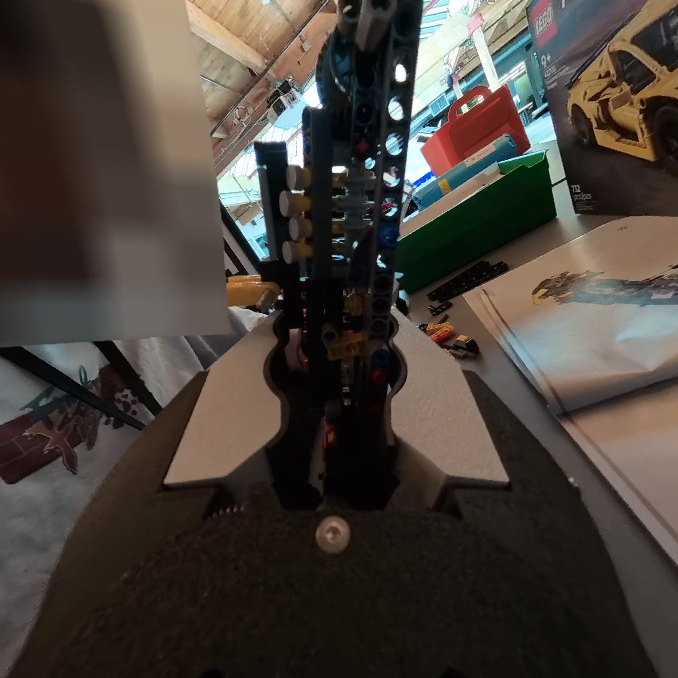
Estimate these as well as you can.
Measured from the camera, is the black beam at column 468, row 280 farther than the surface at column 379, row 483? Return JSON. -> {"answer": true}
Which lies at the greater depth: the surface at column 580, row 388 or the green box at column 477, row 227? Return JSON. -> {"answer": "green box at column 477, row 227"}
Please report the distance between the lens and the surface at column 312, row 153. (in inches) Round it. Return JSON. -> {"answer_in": 3}
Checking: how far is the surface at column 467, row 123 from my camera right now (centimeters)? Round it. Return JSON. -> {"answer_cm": 113}
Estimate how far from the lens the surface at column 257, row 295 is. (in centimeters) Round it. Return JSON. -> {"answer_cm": 11}
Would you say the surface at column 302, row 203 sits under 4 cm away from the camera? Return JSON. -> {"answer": false}
